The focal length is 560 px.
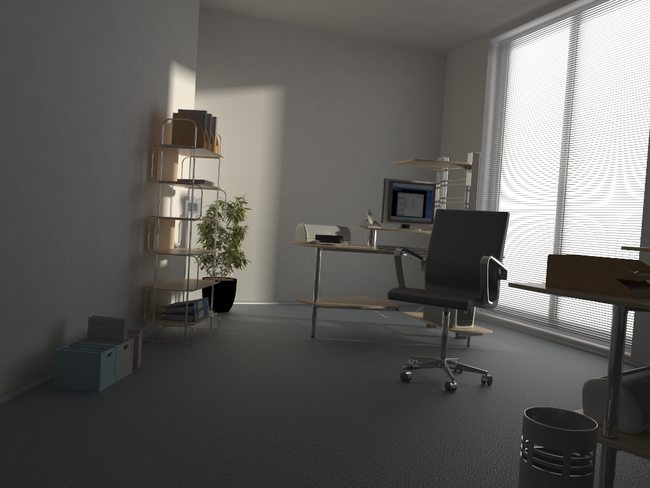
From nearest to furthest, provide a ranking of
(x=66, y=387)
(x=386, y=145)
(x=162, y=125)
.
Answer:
1. (x=66, y=387)
2. (x=162, y=125)
3. (x=386, y=145)

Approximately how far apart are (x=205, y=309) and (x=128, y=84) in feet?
5.59

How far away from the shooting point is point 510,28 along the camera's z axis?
18.4 ft

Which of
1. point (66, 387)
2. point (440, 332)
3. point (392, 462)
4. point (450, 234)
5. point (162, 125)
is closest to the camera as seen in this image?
point (392, 462)

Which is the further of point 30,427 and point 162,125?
point 162,125

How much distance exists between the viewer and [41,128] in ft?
9.09

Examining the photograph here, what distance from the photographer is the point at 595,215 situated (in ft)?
15.6

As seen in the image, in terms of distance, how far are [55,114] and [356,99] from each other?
3941 mm

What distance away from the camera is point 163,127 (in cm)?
394

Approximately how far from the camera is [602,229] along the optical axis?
4688 mm

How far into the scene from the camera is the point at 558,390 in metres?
3.34

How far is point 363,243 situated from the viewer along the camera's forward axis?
6.42 meters

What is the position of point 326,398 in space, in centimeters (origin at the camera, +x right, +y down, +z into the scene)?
(1, 80, 293)

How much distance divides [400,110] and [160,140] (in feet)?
10.4

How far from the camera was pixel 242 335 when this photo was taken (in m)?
4.34

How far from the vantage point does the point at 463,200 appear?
6.23 m

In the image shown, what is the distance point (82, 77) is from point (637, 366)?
415 cm

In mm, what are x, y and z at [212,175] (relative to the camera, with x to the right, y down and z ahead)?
(-1156, -706, 5773)

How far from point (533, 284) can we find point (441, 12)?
13.6ft

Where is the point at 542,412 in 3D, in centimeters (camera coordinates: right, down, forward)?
(69, 54, 180)

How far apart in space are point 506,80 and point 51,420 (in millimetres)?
5098

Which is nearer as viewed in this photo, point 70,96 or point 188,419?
point 188,419

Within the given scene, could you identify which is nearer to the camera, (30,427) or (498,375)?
(30,427)
